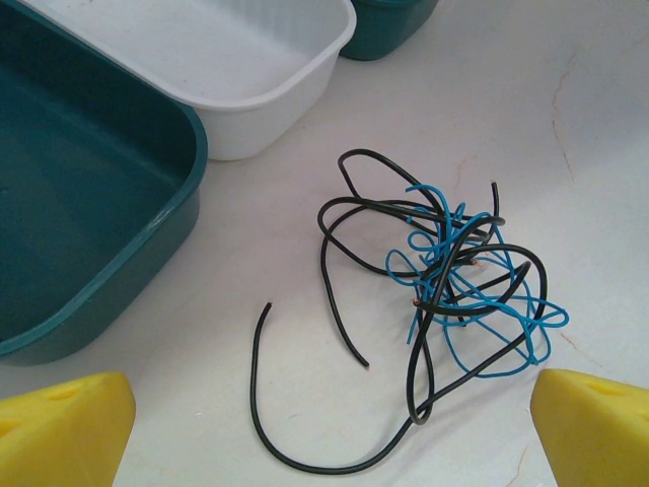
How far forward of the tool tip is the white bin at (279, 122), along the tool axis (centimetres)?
About 20.3 centimetres, forward only.

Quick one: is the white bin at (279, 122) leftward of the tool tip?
Yes

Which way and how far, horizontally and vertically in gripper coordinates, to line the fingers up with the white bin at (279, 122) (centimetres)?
You'd move 3.3 centimetres left and 3.0 centimetres up.

